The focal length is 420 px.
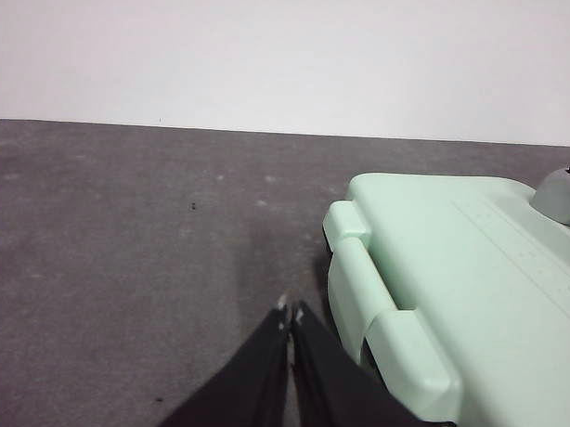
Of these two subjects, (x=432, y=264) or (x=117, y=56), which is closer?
(x=432, y=264)

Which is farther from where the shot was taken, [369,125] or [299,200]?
[369,125]

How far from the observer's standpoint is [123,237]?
396 mm

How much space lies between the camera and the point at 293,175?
564 millimetres

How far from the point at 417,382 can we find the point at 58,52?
0.661 metres

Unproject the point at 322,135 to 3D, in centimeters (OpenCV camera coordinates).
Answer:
(6.6, -13.8, 74.0)

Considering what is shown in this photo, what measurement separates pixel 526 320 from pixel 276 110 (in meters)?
0.567

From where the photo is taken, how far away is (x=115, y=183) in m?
0.495

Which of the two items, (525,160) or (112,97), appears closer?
(112,97)

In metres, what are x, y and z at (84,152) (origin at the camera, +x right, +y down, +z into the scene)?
(-0.266, -0.081, 0.568)

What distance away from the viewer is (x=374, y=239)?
28.1cm

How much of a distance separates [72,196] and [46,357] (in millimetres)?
231

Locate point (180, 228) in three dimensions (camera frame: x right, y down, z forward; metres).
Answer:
(-0.103, 0.015, 0.420)

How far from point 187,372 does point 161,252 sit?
13.9 centimetres

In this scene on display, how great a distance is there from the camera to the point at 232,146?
64.2cm

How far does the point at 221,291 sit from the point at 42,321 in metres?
0.125

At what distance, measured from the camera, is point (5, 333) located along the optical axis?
0.283m

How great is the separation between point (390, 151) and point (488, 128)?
0.759 ft

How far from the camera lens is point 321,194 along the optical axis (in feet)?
1.703

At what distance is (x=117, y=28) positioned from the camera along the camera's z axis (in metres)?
0.615

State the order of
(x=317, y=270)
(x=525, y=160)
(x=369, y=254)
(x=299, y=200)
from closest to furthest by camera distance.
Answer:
(x=369, y=254) < (x=317, y=270) < (x=299, y=200) < (x=525, y=160)

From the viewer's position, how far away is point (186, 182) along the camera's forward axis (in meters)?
0.515

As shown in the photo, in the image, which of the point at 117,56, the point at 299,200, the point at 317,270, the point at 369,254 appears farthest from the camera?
the point at 117,56
